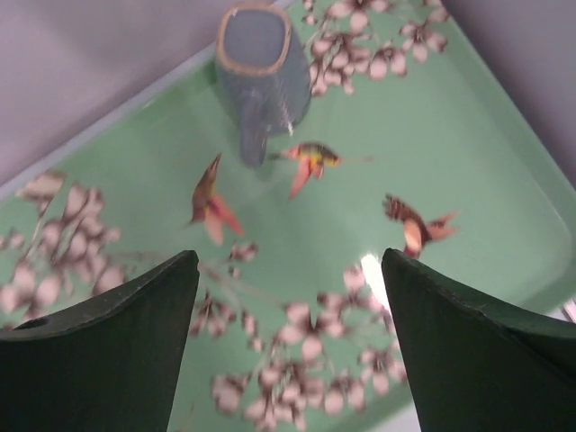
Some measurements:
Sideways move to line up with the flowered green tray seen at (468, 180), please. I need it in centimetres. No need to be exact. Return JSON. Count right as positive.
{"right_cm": 14}

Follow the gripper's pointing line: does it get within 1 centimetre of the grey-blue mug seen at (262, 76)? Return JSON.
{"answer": false}

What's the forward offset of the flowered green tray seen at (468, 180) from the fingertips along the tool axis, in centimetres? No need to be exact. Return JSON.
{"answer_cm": 12}

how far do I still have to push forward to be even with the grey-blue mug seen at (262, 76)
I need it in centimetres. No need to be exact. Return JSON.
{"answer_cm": 11}

